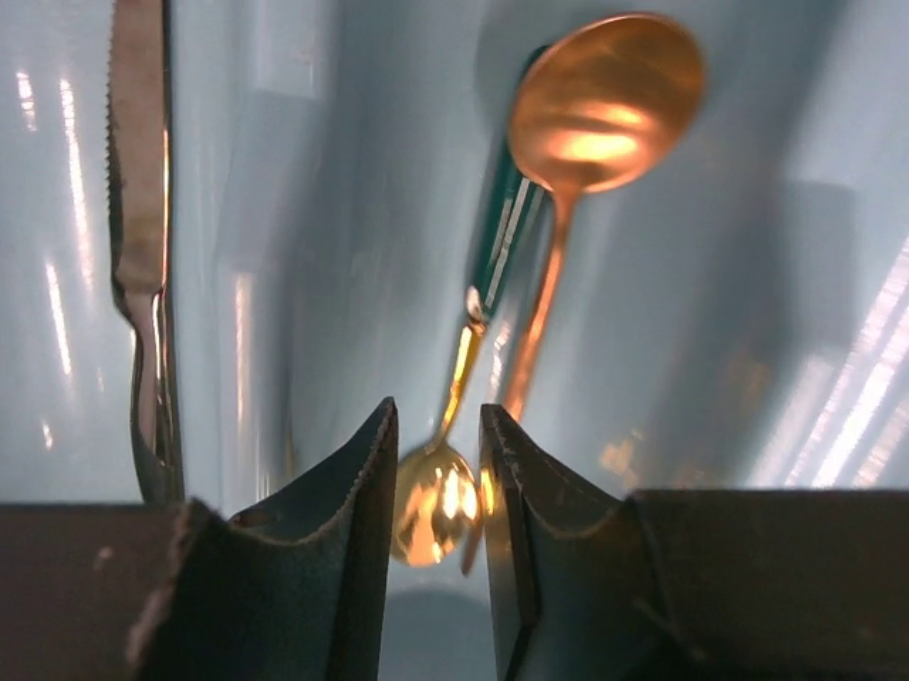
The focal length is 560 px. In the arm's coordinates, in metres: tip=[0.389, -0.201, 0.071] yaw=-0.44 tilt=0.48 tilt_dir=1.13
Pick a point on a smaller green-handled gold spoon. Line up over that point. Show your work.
Smaller green-handled gold spoon: at (433, 502)
Going straight down, the gripper lands at: (444, 348)
Error right in the picture ≈ -0.005 m
Error up in the picture ≈ -0.058 m
Picture right, in the arm's axes = (cos(yaw), sin(yaw)) = (cos(-0.44), sin(-0.44)) = (0.905, -0.426)
Picture up, in the arm's axes = (-sin(yaw), cos(yaw)) = (0.426, 0.905)
Move = error right × picture right + error up × picture up = -0.005 × (0.905, -0.426) + (-0.058) × (0.426, 0.905) = (-0.029, -0.050) m
Goal = tip + move = (0.389, -0.201) + (-0.029, -0.050) = (0.360, -0.251) m
Length of the move = √((-0.029)² + (-0.050)²) = 0.058 m
Already lined up (within 0.02 m)? 0.058 ≥ 0.02, so no
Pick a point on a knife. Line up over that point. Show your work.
Knife: at (144, 241)
Going straight down, the gripper lands at: (444, 348)
Error right in the picture ≈ -0.098 m
Error up in the picture ≈ 0.036 m
Picture right, in the arm's axes = (cos(yaw), sin(yaw)) = (cos(-0.44), sin(-0.44)) = (0.905, -0.426)
Picture up, in the arm's axes = (-sin(yaw), cos(yaw)) = (0.426, 0.905)
Move = error right × picture right + error up × picture up = -0.098 × (0.905, -0.426) + 0.036 × (0.426, 0.905) = (-0.073, 0.074) m
Goal = tip + move = (0.389, -0.201) + (-0.073, 0.074) = (0.316, -0.127) m
Length of the move = √((-0.073)² + 0.074²) = 0.104 m
Already lined up (within 0.02 m)? 0.104 ≥ 0.02, so no
